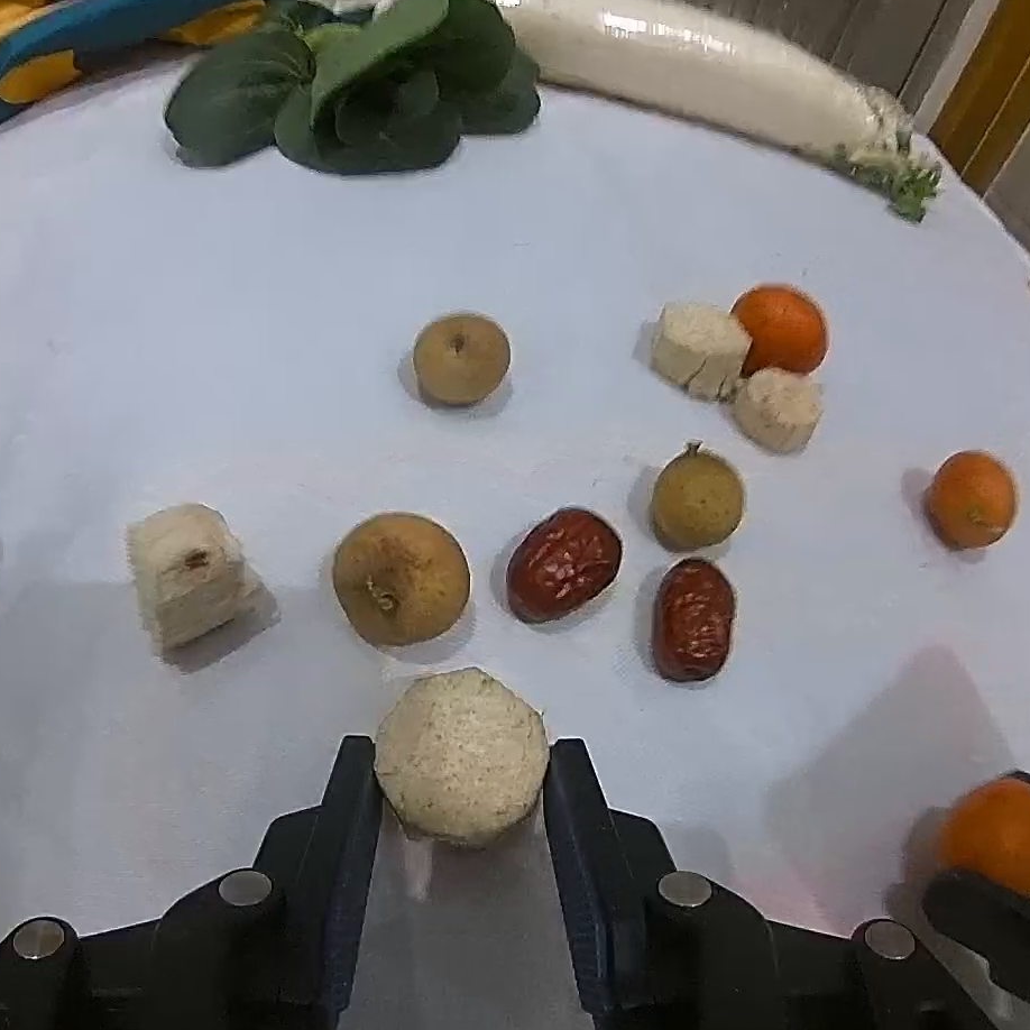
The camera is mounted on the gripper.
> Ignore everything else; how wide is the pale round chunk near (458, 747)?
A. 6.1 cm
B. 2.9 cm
B
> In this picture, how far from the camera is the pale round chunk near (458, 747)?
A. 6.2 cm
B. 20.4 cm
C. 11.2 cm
C
